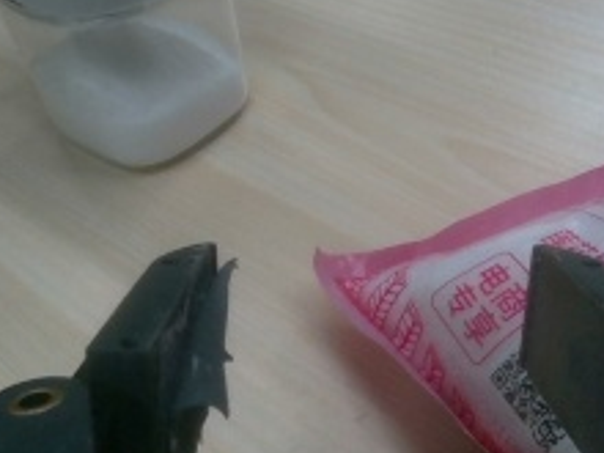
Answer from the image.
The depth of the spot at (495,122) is 0.25m.
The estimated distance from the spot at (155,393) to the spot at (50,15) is 0.17m.
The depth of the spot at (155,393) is 0.07m.
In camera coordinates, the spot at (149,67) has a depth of 0.22m.
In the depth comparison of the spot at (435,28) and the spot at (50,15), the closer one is the spot at (50,15).
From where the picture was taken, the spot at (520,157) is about 0.24m away.
